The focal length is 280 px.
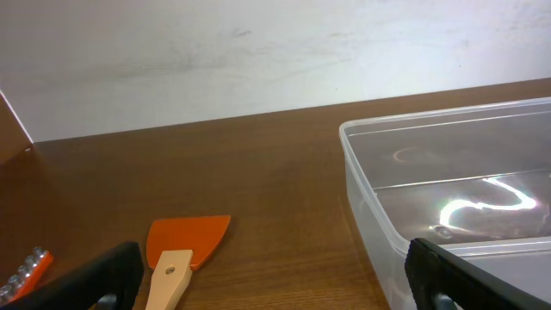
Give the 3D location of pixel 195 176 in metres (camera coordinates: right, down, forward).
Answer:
(-0.128, 0.033, 0.439)

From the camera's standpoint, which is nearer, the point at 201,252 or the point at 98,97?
the point at 201,252

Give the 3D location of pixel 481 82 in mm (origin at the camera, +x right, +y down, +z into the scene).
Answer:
(447, -161, 604)

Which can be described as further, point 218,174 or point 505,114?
point 218,174

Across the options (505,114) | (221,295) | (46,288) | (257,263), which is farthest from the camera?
(505,114)

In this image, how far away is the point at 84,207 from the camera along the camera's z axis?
409 millimetres

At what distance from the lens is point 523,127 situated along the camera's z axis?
0.32m

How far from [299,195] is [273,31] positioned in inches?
13.32

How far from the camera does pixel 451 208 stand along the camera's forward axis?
32.3 centimetres

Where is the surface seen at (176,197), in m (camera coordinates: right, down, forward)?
(-0.145, 0.060, 0.402)

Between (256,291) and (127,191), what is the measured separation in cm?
27.7

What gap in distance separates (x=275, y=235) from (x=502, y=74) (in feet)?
2.04

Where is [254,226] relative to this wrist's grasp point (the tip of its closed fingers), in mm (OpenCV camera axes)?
(-26, 51, 240)

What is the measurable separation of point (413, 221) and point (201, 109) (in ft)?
1.54

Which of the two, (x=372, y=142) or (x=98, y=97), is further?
(x=98, y=97)

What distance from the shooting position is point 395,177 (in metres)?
0.36

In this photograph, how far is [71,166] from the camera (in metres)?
0.52

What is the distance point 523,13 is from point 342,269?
62.7 centimetres

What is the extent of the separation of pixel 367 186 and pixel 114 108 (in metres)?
0.58

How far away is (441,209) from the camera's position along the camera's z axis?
324 mm

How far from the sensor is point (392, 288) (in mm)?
224

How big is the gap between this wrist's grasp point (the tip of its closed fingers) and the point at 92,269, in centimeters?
5.2

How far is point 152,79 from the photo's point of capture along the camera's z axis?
574 mm

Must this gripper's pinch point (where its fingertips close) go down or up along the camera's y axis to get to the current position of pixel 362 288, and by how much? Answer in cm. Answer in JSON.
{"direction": "down", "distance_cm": 8.8}

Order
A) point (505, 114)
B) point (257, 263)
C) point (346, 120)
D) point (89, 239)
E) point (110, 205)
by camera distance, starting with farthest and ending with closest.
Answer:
point (346, 120) > point (110, 205) > point (89, 239) > point (505, 114) > point (257, 263)

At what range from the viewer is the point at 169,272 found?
0.906 ft

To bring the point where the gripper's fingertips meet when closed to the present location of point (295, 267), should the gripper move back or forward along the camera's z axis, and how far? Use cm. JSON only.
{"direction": "forward", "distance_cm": 18.7}
